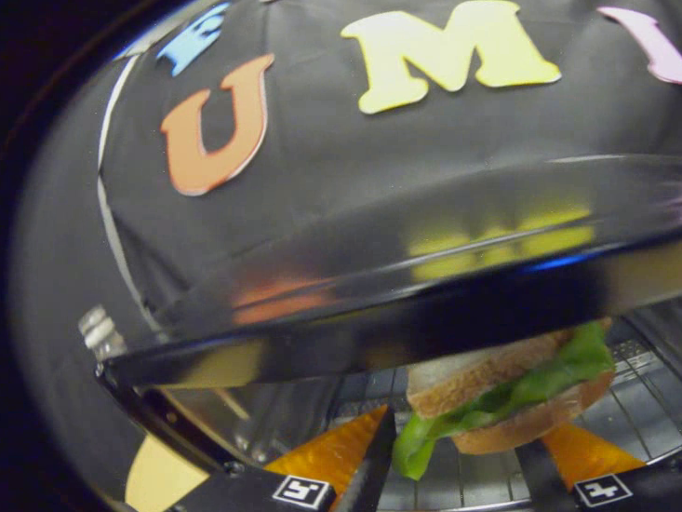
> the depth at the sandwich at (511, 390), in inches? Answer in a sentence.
The distance from the camera to the sandwich at (511, 390) is 3.1 inches.
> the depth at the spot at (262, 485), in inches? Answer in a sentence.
The distance from the camera to the spot at (262, 485) is 2.6 inches.
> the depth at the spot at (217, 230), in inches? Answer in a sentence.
The distance from the camera to the spot at (217, 230) is 23.7 inches.
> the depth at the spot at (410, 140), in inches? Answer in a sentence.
The distance from the camera to the spot at (410, 140) is 17.5 inches.
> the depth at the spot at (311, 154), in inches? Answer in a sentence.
The distance from the camera to the spot at (311, 154) is 19.8 inches.
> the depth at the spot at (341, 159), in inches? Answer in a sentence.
The distance from the camera to the spot at (341, 159) is 19.2 inches.
